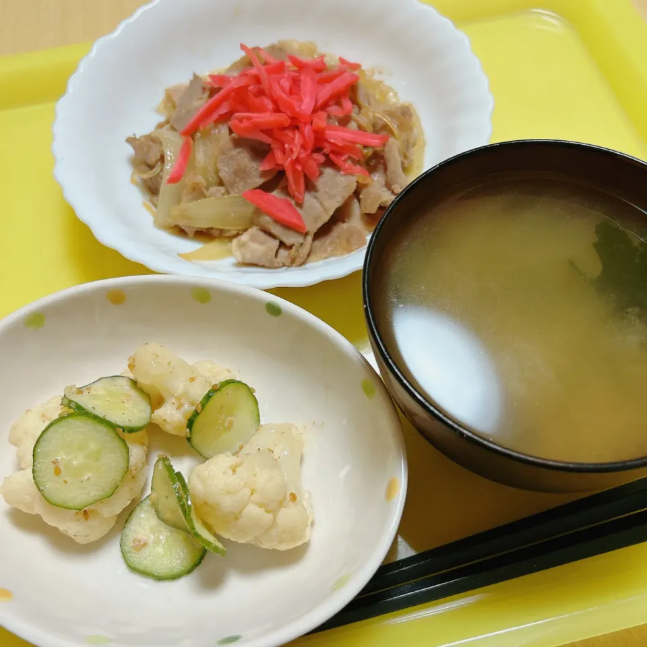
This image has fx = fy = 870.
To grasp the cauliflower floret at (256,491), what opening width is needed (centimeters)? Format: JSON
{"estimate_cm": 3.9}
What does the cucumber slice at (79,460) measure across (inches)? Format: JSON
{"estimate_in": 1.2}
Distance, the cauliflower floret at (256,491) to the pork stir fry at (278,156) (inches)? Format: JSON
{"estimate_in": 6.4}
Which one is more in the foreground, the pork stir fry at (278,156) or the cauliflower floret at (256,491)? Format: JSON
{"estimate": "cauliflower floret"}
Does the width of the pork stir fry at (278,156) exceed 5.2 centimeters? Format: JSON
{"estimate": true}
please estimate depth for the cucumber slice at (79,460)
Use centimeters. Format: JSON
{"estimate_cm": 27.1}
